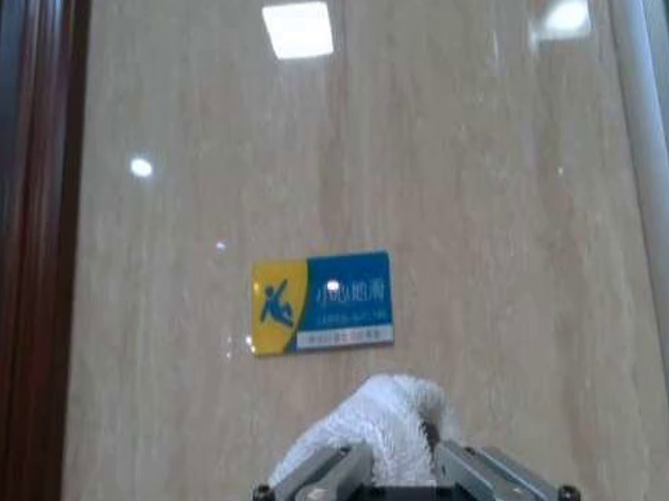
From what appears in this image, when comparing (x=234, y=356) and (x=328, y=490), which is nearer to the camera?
(x=328, y=490)

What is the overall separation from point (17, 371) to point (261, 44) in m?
0.293

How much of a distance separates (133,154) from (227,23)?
0.414 feet

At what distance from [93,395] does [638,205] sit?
476 millimetres

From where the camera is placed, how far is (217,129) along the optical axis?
1.401ft

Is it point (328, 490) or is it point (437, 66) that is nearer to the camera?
point (328, 490)

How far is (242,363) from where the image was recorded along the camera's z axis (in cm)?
38.0

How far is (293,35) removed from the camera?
1.440ft

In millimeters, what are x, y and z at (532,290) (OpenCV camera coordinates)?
(166, 24, 365)

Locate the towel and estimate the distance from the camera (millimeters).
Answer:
[377, 427], 165 millimeters

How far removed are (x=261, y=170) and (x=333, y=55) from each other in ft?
0.346

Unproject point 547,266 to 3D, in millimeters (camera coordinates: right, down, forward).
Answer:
(180, 10, 367)

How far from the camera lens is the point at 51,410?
1.222 ft

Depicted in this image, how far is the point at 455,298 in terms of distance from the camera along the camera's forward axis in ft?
1.217

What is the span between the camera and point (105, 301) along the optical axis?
405mm

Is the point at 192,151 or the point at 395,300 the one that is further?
the point at 192,151

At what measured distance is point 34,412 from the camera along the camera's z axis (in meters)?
0.375

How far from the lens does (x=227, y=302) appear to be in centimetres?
39.3
